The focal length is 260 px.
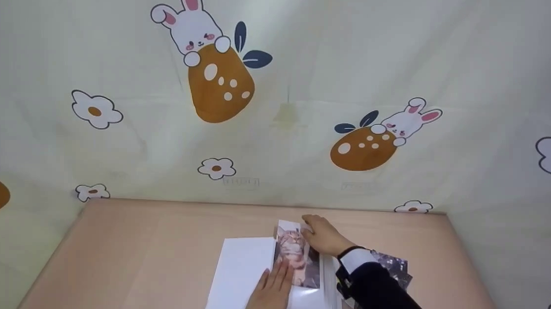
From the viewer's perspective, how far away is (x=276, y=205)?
2.347 feet

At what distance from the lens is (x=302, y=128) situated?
50.3 centimetres

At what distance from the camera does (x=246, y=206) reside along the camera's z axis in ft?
2.327

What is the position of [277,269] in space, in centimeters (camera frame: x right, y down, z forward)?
(0.3, 24.2, 53.6)

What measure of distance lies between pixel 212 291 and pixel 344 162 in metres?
0.399

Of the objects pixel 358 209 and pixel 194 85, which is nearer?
pixel 194 85

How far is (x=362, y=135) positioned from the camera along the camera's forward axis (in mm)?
515

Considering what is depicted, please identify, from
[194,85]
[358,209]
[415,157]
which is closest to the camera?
[194,85]

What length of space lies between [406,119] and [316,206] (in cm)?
33.0

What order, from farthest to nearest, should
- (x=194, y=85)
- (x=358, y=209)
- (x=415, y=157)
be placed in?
(x=358, y=209)
(x=415, y=157)
(x=194, y=85)

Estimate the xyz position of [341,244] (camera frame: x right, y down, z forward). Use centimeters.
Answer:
(12.4, 16.9, 48.8)

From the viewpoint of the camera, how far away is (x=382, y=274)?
42.6 centimetres

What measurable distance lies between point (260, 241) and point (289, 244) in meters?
0.083

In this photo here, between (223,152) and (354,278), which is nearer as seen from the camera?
(354,278)

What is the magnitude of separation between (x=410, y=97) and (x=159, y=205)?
2.106ft

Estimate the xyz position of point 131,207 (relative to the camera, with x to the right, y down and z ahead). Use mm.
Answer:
(-390, 144, 679)

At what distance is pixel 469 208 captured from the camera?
61.4cm

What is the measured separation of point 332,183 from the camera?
2.082 ft

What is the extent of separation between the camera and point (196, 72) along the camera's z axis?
1.380 feet

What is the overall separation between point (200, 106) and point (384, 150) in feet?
1.234

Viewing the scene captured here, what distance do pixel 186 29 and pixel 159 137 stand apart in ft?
0.800

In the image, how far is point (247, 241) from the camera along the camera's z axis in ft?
2.082
